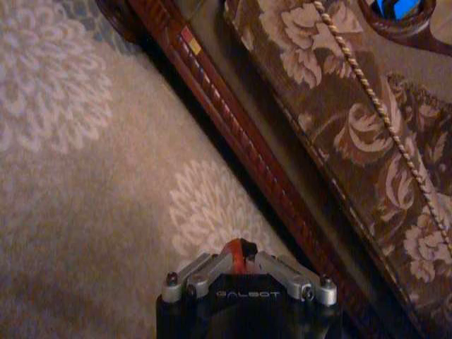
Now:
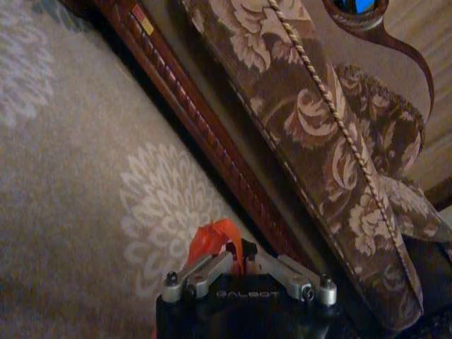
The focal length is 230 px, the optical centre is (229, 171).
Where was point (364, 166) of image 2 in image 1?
[422, 184]
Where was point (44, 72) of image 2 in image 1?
[104, 96]
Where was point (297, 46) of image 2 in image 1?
[350, 59]
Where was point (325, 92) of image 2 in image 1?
[379, 106]
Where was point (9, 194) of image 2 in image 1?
[79, 214]
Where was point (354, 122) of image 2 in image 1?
[410, 136]
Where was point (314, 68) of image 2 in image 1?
[368, 81]
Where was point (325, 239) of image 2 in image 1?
[375, 261]
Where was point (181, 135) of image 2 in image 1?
[221, 151]
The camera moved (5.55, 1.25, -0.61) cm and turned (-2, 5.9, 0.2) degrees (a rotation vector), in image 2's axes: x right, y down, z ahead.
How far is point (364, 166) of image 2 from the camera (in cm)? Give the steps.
Match in image 1: (422, 184)
Lens distortion: small
Without the rotation = (422, 184) rotated by (2, -5.9, -0.2) degrees = (385, 175)
Disparity in x = 385 − 364 = 21 px
Pixels from centre = 385 − 229 = 156 px
Depth = (focal length × move right − pixels from centre × move ahead) ÷ disparity = (230 × 5.55 − 156 × (-0.61)) ÷ 21 = (1276.5 − (-95.16)) ÷ 21 = 1371.66 ÷ 21 = 65.3 cm
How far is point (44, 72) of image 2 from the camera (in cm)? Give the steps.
Match in image 1: (104, 96)
Lens distortion: small, but non-square pixels can throw off triangulation
Depth ≈ 45.4 cm
